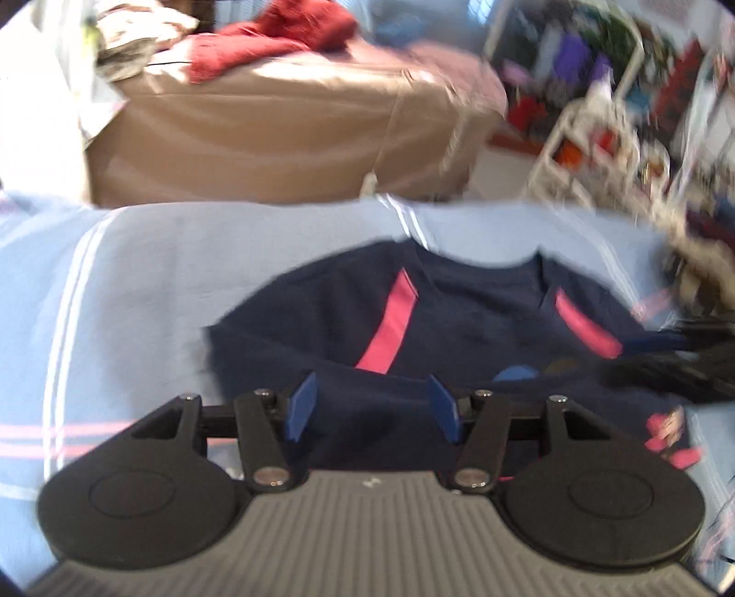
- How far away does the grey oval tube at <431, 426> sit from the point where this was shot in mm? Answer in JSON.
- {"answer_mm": null}
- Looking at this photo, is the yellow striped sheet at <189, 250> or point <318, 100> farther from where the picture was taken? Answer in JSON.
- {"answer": null}
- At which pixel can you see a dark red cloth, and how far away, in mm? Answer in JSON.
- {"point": [275, 41], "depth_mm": 772}
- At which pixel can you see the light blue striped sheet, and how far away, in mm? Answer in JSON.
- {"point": [137, 299], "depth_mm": 213}
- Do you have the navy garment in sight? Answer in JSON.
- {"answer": true}
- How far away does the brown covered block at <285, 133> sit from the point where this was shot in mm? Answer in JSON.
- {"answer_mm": 921}
